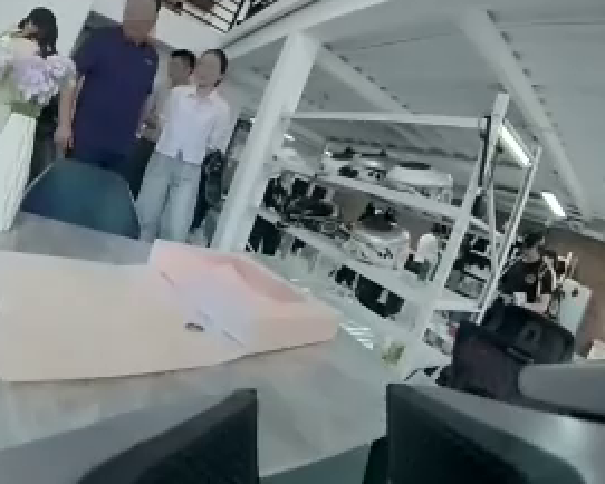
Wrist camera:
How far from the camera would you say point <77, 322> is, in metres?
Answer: 0.373 metres
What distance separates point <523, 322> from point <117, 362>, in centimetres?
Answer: 119.8 centimetres
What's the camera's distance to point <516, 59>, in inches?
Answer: 86.2 inches
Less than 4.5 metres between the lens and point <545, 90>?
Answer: yes
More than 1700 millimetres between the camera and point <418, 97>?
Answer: yes
